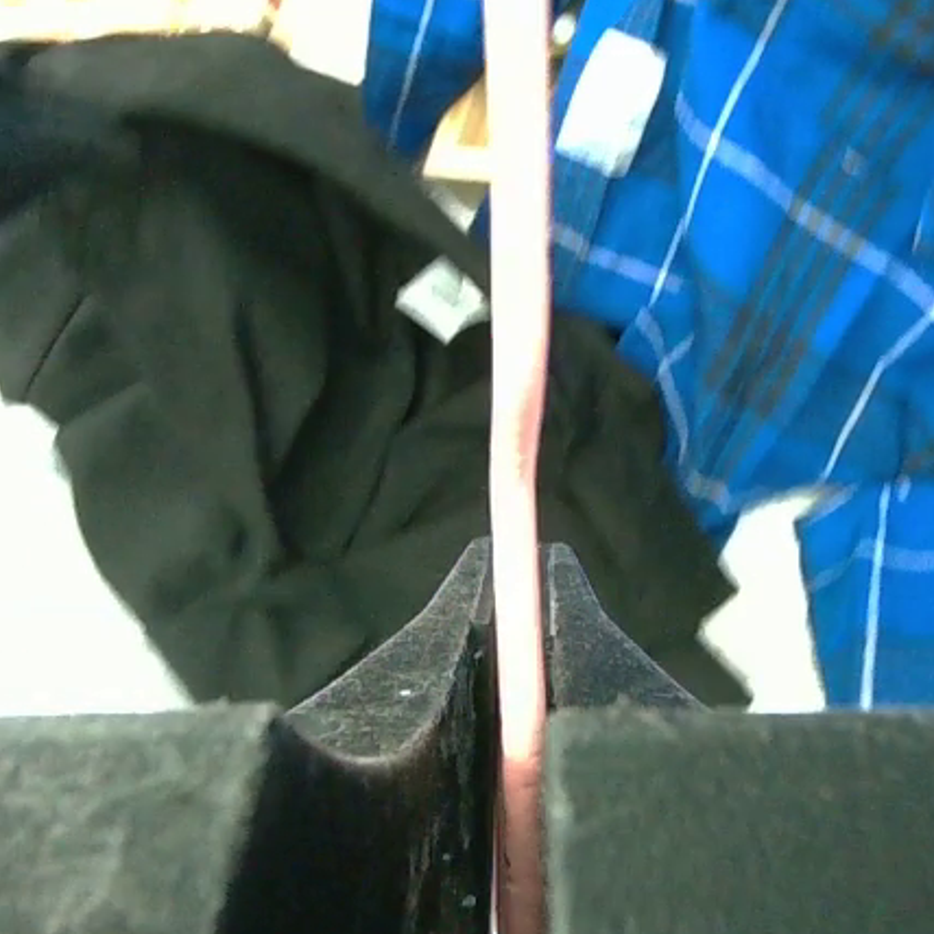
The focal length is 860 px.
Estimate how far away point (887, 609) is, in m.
0.350
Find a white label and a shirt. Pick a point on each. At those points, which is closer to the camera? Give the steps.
White label: at (620, 84), depth ≈ 41.4 cm
Shirt: at (930, 136), depth ≈ 31.7 cm
Comparison: 31.7 < 41.4
Answer: shirt
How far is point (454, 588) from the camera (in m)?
0.117
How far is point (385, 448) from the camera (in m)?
0.433
